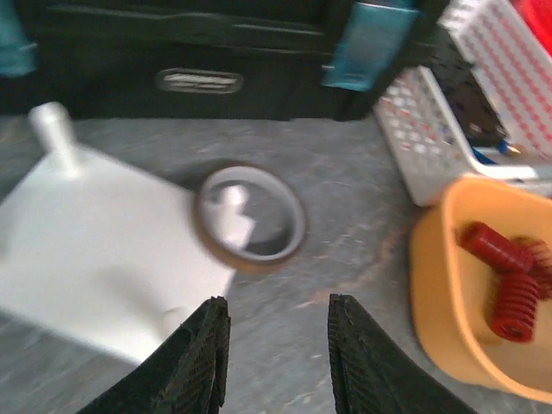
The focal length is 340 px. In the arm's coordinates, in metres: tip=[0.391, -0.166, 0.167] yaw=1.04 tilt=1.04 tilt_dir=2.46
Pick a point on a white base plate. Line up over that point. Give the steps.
White base plate: pixel (104, 262)
Where the gripper would land: (229, 384)
Error right in the picture ≈ -0.090 m
Error up in the picture ≈ 0.069 m
Picture right, in the arm's axes = (cos(yaw), sin(yaw)) = (cos(1.04), sin(1.04)) = (0.506, 0.862)
Picture up, in the arm's axes = (-sin(yaw), cos(yaw)) = (-0.862, 0.506)
Move = error right · picture right + error up · picture up = -0.090 · (0.506, 0.862) + 0.069 · (-0.862, 0.506) = (-0.105, -0.043) m
Goal = tip + move = (0.391, -0.166) + (-0.105, -0.043) = (0.286, -0.209) m
Distance to move = √((-0.105)² + (-0.043)²) = 0.113 m
Lined up before moving (within 0.02 m)? 0.113 ≥ 0.02, so no
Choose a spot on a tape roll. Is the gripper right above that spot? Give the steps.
Tape roll: pixel (247, 262)
Where the gripper would land: (229, 384)
Error right in the picture ≈ 0.005 m
Error up in the picture ≈ 0.078 m
Picture right, in the arm's axes = (cos(yaw), sin(yaw)) = (cos(1.04), sin(1.04)) = (0.506, 0.862)
Picture up, in the arm's axes = (-sin(yaw), cos(yaw)) = (-0.862, 0.506)
Move = error right · picture right + error up · picture up = 0.005 · (0.506, 0.862) + 0.078 · (-0.862, 0.506) = (-0.065, 0.044) m
Goal = tip + move = (0.391, -0.166) + (-0.065, 0.044) = (0.326, -0.122) m
Distance to move = √((-0.065)² + 0.044²) = 0.078 m
Lined up (within 0.02 m)? 0.078 ≥ 0.02, so no
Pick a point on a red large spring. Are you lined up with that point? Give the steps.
Red large spring: pixel (489, 246)
Where the gripper would land: (229, 384)
Error right in the picture ≈ 0.228 m
Error up in the picture ≈ 0.116 m
Picture right, in the arm's axes = (cos(yaw), sin(yaw)) = (cos(1.04), sin(1.04)) = (0.506, 0.862)
Picture up, in the arm's axes = (-sin(yaw), cos(yaw)) = (-0.862, 0.506)
Move = error right · picture right + error up · picture up = 0.228 · (0.506, 0.862) + 0.116 · (-0.862, 0.506) = (0.015, 0.255) m
Goal = tip + move = (0.391, -0.166) + (0.015, 0.255) = (0.406, 0.089) m
Distance to move = √(0.015² + 0.255²) = 0.255 m
Lined up (within 0.02 m)? 0.255 ≥ 0.02, so no
